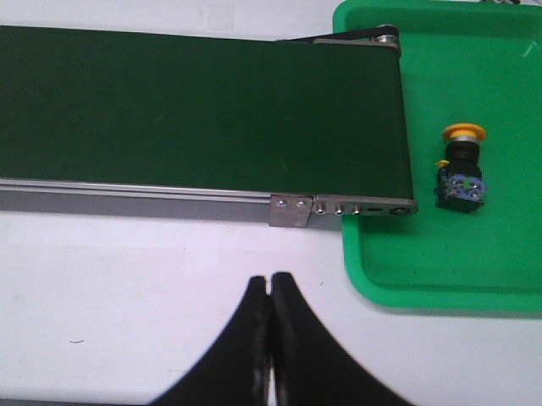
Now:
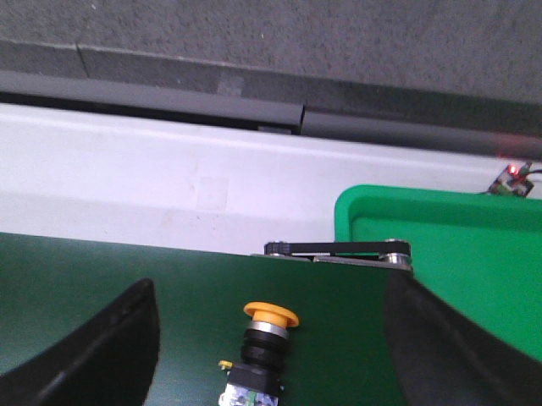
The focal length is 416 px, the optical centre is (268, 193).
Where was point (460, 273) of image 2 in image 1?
[446, 73]
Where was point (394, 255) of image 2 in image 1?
[384, 37]
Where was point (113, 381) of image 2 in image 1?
on the gripper
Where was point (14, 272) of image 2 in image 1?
[60, 56]
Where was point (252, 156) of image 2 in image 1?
out of view
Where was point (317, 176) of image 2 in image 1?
[317, 0]
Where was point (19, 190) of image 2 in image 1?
[49, 20]
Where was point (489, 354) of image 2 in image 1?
on the gripper
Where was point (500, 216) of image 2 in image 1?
[486, 21]
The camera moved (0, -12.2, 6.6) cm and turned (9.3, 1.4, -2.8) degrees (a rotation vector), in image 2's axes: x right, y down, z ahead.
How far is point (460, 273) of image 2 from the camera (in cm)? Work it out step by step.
In image 1: (446, 73)
Lens distortion: small
Corrected for the turn = (446, 73) rotated by (-9.3, -1.4, 2.8) degrees = (433, 152)
Shift in y = 152 − 273 = -121 px
Pixels from centre = 152 − 193 = -41 px
Depth = (focal length × move down − pixels from centre × move ahead) ÷ shift = (416 × (-12.2) − (-41) × 6.6) ÷ (-121) = (-5075.2 − (-270.6)) ÷ (-121) = -4804.6 ÷ (-121) = 39.7 cm
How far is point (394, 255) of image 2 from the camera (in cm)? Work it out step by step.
In image 1: (384, 37)
Lens distortion: small
Corrected for the turn = (384, 37) rotated by (-9.3, -1.4, 2.8) degrees = (374, 116)
Shift in y = 116 − 255 = -139 px
Pixels from centre = 116 − 193 = -77 px
Depth = (focal length × move down − pixels from centre × move ahead) ÷ shift = (416 × (-12.2) − (-77) × 6.6) ÷ (-139) = (-5075.2 − (-508.2)) ÷ (-139) = -4567 ÷ (-139) = 32.9 cm
